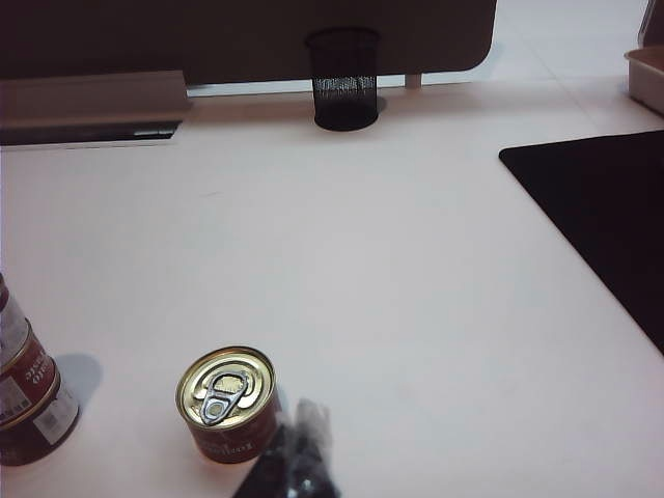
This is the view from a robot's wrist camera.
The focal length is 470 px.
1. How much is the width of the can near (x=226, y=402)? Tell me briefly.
1.9 inches
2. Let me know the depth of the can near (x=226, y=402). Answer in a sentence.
The camera is 10.1 inches from the can near (x=226, y=402).
